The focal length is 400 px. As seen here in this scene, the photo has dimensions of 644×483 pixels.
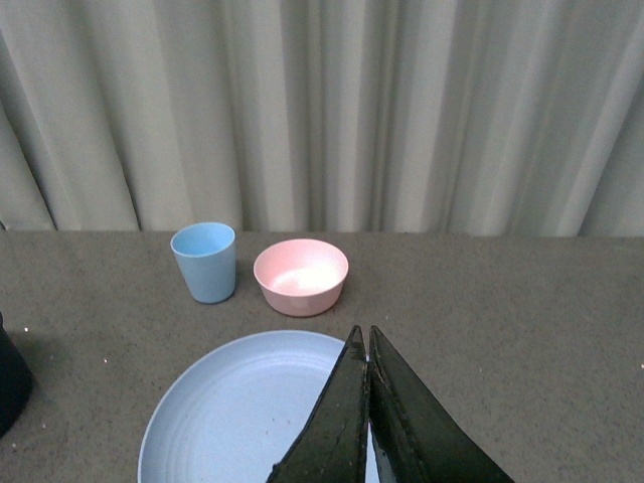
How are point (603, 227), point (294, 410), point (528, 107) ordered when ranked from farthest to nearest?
1. point (603, 227)
2. point (528, 107)
3. point (294, 410)

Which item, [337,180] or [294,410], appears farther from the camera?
[337,180]

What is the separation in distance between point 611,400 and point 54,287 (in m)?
0.685

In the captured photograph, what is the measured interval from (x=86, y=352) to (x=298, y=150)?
1.272 feet

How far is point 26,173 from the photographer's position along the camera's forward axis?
62.6 cm

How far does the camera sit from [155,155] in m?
0.600

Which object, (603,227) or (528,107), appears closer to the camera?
(528,107)

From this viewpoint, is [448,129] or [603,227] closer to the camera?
[448,129]

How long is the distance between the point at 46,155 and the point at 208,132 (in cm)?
25.8

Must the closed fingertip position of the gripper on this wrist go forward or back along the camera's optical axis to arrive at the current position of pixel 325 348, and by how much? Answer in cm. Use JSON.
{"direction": "forward", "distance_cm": 32.4}

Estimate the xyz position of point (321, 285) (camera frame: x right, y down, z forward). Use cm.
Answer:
(-0.2, 5.3, 54.9)

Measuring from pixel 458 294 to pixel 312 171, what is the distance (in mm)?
295

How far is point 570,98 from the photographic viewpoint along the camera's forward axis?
1.887 feet

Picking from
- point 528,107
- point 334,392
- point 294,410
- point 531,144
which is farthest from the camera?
point 531,144

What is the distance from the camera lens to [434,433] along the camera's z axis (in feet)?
0.217

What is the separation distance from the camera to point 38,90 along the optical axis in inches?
20.95

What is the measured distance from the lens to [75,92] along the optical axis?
0.542 metres

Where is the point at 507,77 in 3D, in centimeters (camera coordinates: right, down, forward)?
(25.6, -23.4, 55.1)

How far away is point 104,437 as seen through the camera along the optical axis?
14.35 inches

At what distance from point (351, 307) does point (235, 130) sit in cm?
32.0

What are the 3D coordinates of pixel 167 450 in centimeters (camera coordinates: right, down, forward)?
(-13.2, 17.3, 33.8)

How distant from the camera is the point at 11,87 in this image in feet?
1.842

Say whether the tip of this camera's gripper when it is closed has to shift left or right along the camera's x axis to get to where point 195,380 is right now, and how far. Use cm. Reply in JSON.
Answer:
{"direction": "left", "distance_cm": 13.1}

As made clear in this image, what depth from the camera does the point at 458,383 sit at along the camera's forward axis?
41.3cm

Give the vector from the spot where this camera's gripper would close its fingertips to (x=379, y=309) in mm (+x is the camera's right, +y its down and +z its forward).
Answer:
(65, 58, 411)

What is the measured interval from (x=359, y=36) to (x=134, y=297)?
454mm

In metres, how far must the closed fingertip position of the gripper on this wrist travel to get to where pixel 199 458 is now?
0.307
